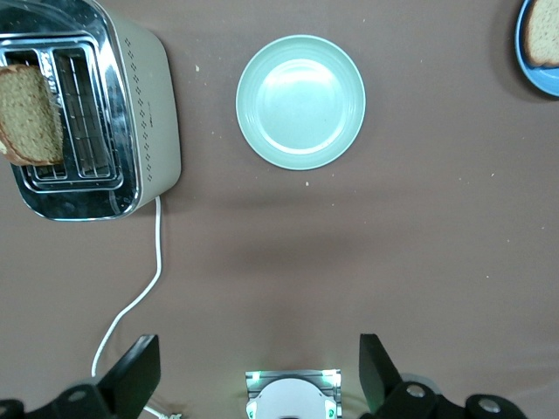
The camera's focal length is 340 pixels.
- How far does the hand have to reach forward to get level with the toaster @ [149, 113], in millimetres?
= 283
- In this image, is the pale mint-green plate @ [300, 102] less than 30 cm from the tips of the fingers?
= nope
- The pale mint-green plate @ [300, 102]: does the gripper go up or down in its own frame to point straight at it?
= up
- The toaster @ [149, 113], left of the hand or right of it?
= left
